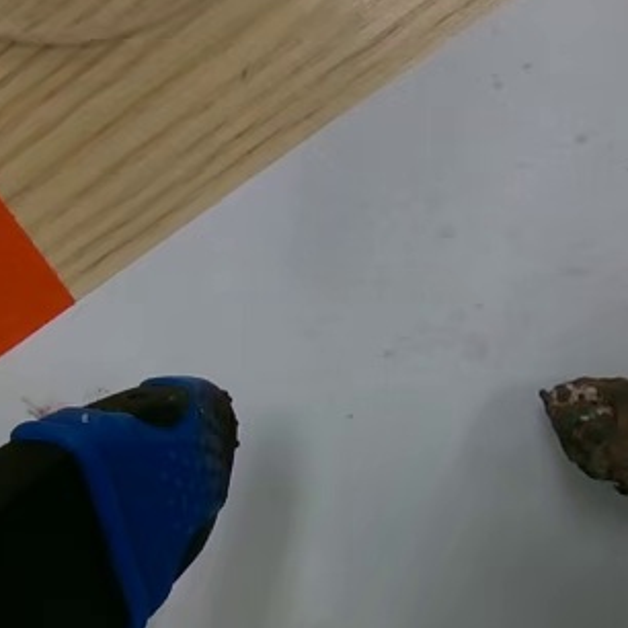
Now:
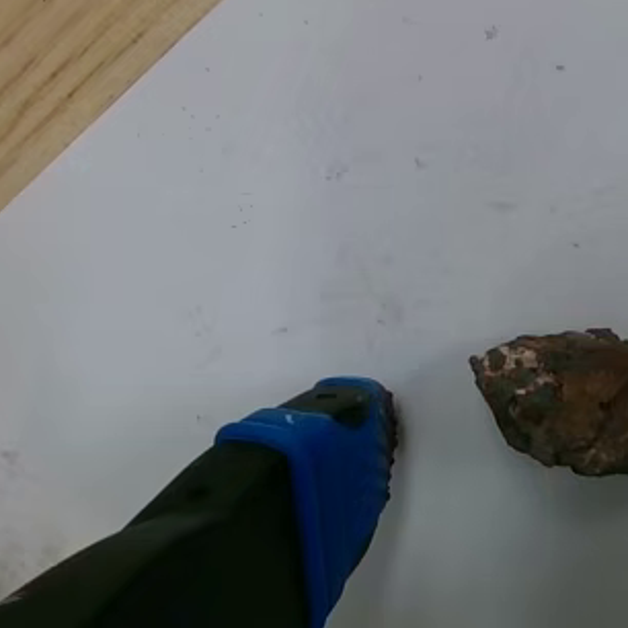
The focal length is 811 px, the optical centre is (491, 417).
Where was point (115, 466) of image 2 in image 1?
hidden
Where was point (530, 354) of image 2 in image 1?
[592, 390]
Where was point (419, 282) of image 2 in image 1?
[504, 327]
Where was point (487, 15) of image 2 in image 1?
[583, 126]
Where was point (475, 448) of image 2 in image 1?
[532, 469]
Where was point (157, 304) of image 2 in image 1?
[287, 323]
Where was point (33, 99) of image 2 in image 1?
[217, 152]
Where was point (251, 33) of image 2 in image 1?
[397, 120]
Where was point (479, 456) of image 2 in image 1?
[535, 476]
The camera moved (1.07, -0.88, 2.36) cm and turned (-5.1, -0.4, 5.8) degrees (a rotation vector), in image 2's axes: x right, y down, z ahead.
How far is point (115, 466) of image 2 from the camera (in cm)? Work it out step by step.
In image 1: hidden, so can't triangulate
Depth by eye ≈ 11.9 cm
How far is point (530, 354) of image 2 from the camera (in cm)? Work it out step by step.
In image 1: (592, 390)
Lens distortion: small
Without the rotation = (592, 390) rotated by (5.1, 0.4, -5.8) degrees = (592, 307)
Disparity in x = 592 − 530 = 62 px
Pixels from centre = 592 − 491 = 101 px
Depth = (focal length × move right − pixels from centre × move ahead) / disparity = (811 × 1.07 − 101 × 2.36) / 62 = (867.77 − 238.36) / 62 = 629.41 / 62 = 10.2 cm
